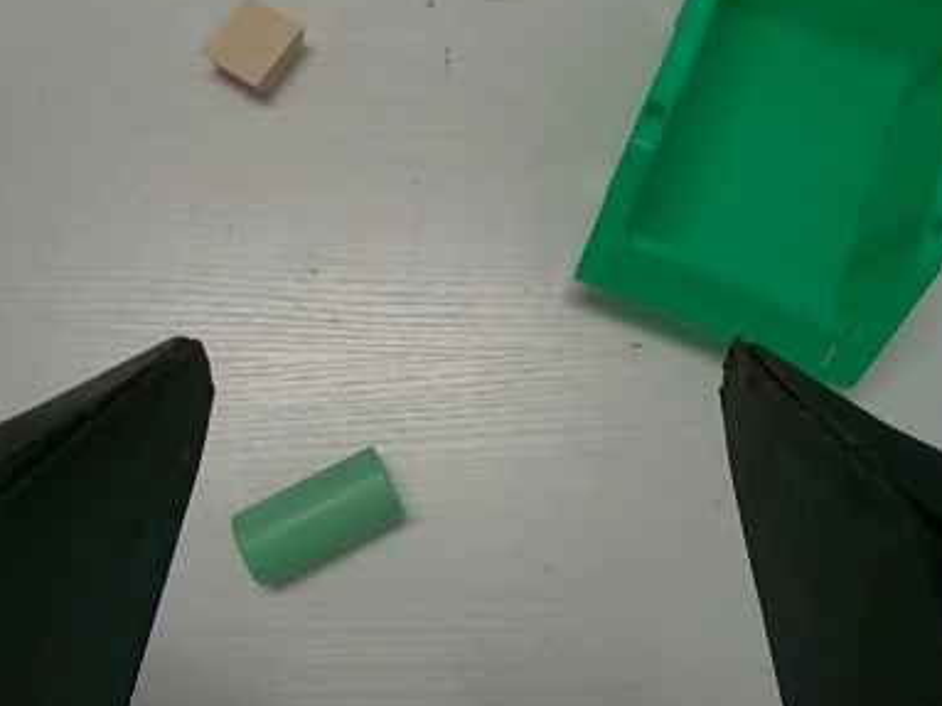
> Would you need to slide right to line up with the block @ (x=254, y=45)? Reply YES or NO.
NO
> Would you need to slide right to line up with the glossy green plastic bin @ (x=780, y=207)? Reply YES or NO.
YES
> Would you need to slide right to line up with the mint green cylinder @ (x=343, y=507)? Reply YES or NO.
NO
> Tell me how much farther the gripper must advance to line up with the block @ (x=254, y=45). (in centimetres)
25.4 centimetres
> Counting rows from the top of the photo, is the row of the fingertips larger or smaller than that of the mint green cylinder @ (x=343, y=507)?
smaller
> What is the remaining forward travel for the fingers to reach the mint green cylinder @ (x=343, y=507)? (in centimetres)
7.3 centimetres
